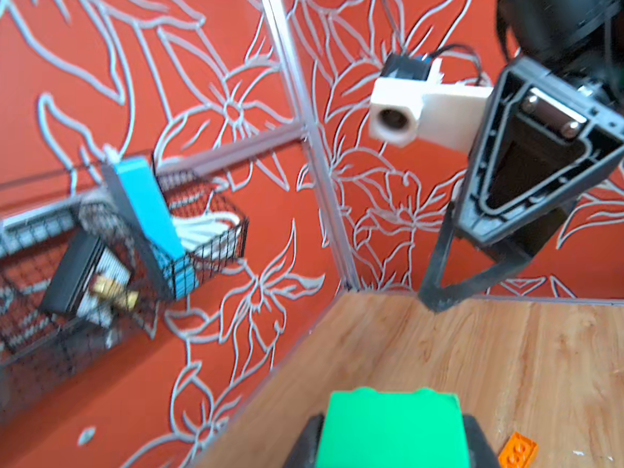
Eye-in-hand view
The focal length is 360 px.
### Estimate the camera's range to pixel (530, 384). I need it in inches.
Roughly 18.9 inches.

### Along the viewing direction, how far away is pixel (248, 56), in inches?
Pixel (248, 56) sits about 29.4 inches away.

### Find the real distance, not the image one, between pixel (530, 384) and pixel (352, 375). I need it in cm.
Straight line: 29.8 centimeters.

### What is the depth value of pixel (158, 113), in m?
Around 0.614 meters.

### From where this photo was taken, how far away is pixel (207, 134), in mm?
I'd say 680 millimeters.

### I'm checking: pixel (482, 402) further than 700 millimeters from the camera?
nope

